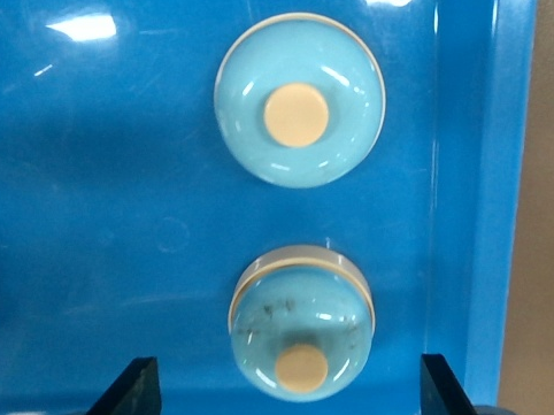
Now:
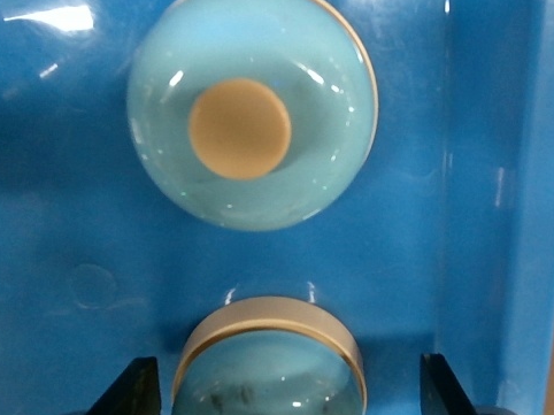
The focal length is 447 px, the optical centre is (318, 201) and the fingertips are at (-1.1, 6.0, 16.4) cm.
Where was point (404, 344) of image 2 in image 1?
[402, 286]
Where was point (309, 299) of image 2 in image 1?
[332, 248]
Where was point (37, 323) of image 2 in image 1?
[128, 263]
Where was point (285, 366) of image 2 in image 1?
[316, 289]
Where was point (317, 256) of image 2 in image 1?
[339, 214]
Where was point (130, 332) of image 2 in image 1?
[198, 270]
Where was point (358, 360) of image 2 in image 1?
[367, 291]
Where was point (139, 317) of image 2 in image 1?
[206, 259]
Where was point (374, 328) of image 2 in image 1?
[379, 271]
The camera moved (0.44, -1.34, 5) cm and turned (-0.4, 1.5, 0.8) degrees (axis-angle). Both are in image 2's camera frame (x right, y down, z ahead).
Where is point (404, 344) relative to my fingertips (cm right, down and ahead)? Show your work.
Same point in image 1: (402, 286)
Lens distortion: small
Without the rotation = (402, 286) rotated by (0.4, -1.5, -0.8) degrees = (391, 281)
Shift in y = 281 - 344 = -63 px
Pixels from centre = 281 - 201 = 80 px
Depth = (focal length * move down - pixels from centre * move ahead) / shift = (447 * (-1.34) - 80 * 5) / (-63) = (-598.98 - 400) / (-63) = -998.98 / (-63) = 15.9 cm
Right of the camera = (x - centre x) * depth / focal length = (404 - 318) * 15.9 / 447 = 3.1 cm
Down from the camera = (y - centre y) * depth / focal length = (344 - 201) * 15.9 / 447 = 5.1 cm
From the fingertips = (right, down, depth) - fingertips = (3.1, 5.1, 15.9) - (-1.1, 6.0, 16.4) = (4.2, -0.9, -0.5) cm
If I closed now, would that point be between the fingertips? maybe
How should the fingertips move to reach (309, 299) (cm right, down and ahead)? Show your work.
Same point in image 1: (332, 248)
Lens distortion: small
Without the rotation = (332, 248) rotated by (0.4, -1.5, -0.8) degrees = (321, 245)
Shift in y = 245 - 299 = -54 px
Pixels from centre = 245 - 201 = 44 px
Depth = (focal length * move down - pixels from centre * move ahead) / shift = (447 * (-1.34) - 44 * 5) / (-54) = (-598.98 - 220) / (-54) = -818.98 / (-54) = 15.2 cm
Right of the camera = (x - centre x) * depth / focal length = (309 - 318) * 15.2 / 447 = -0.3 cm
Down from the camera = (y - centre y) * depth / focal length = (299 - 201) * 15.2 / 447 = 3.3 cm
From the fingertips = (right, down, depth) - fingertips = (-0.3, 3.3, 15.2) - (-1.1, 6.0, 16.4) = (0.8, -2.7, -1.2) cm
If I closed now, would that point be between the fingertips? no
